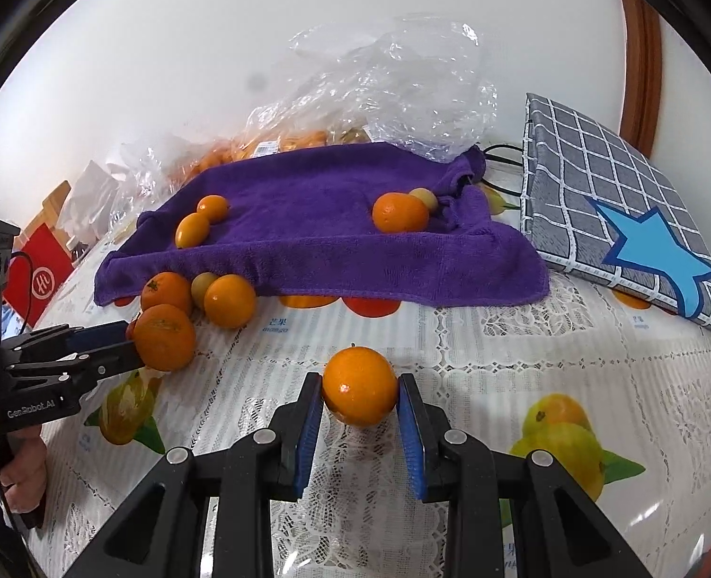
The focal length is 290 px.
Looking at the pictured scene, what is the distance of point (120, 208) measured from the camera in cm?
35.0

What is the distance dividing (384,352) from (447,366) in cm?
3.4

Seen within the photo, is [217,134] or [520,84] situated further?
[217,134]

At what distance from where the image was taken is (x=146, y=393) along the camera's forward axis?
0.144 meters

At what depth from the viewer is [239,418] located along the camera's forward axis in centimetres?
13.0

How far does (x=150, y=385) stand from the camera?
14.9 cm

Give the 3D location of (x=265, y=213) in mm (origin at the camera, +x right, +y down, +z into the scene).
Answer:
(-91, -77, 279)

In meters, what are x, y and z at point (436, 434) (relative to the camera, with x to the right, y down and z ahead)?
(0.024, 0.043, 0.076)

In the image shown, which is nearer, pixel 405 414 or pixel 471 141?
pixel 405 414

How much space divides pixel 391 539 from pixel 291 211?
0.266 m

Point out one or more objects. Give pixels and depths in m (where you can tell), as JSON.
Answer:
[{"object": "red box", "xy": [41, 274]}, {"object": "blue star", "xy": [651, 244]}, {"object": "purple towel", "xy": [334, 232]}, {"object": "orange", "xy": [359, 393], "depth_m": 0.099}]

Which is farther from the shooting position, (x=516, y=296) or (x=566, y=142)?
(x=566, y=142)

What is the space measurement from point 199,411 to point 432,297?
14.8cm

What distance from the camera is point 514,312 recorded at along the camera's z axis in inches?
6.13

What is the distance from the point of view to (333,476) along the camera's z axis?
105 mm

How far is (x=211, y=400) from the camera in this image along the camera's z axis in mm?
140

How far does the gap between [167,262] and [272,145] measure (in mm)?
293

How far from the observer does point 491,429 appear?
0.363ft
